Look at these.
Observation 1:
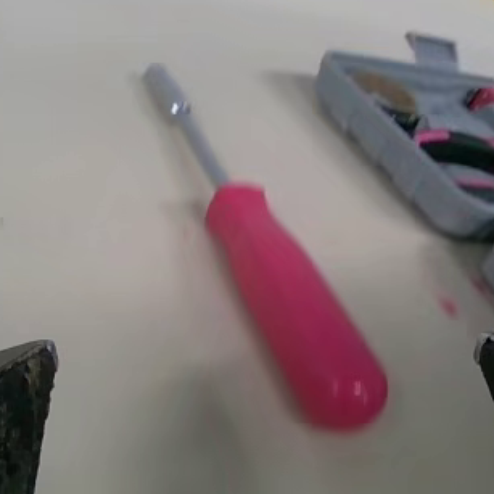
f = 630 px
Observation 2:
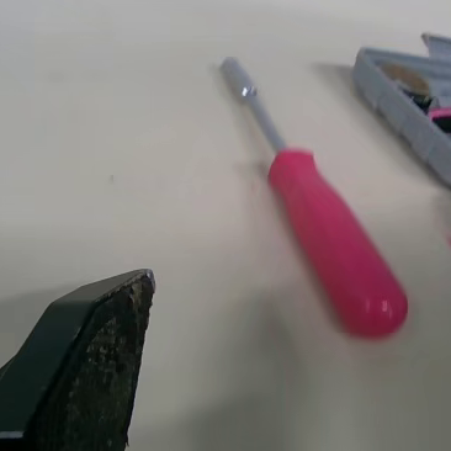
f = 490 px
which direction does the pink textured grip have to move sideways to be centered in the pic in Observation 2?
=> left
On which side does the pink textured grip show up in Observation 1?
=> right
